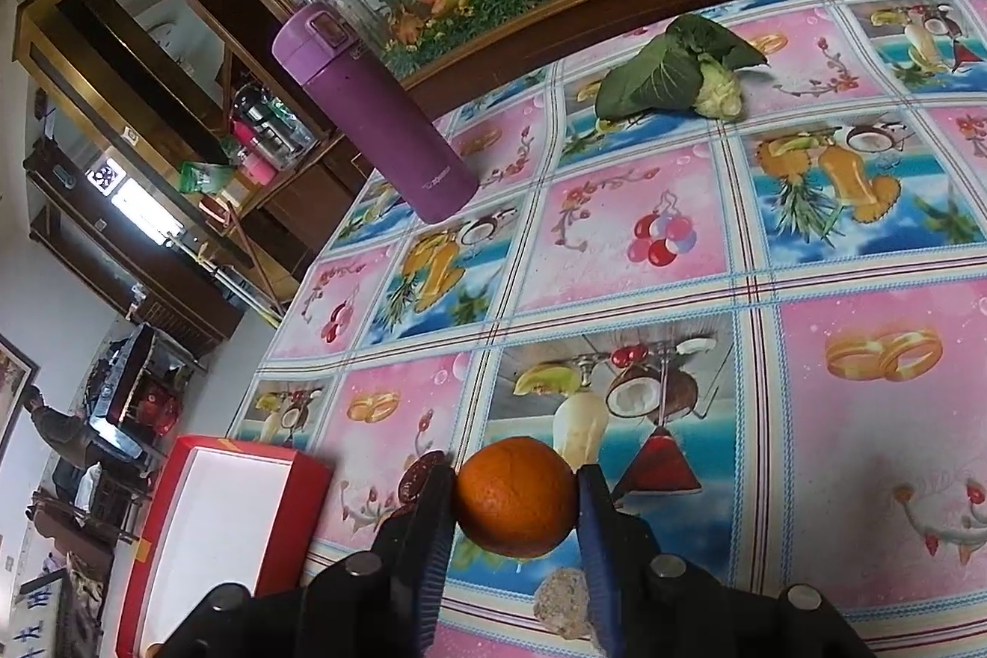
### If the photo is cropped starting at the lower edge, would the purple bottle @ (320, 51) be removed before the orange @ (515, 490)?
no

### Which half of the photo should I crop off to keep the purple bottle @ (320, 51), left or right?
right

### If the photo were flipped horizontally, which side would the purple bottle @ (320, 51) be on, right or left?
right

